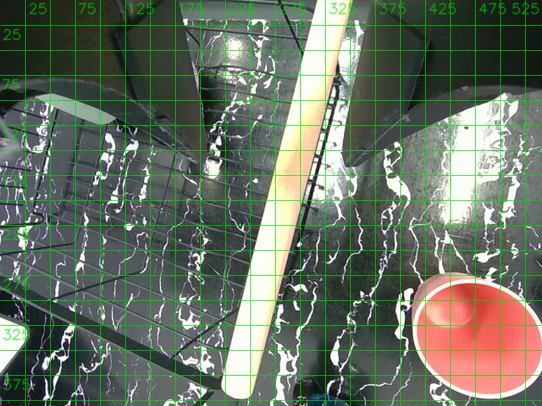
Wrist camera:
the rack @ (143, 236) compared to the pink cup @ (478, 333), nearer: the pink cup
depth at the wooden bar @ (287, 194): 17.4 centimeters
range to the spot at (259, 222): 38.7 centimeters
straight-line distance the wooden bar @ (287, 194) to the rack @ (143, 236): 32.1 centimeters
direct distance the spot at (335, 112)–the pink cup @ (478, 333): 25.2 centimeters
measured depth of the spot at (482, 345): 26.4 centimeters
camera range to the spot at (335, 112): 36.5 centimeters
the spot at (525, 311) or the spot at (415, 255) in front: the spot at (525, 311)
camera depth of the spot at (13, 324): 46.6 centimeters
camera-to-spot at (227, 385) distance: 17.9 centimeters
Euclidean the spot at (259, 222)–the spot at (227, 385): 22.1 centimeters
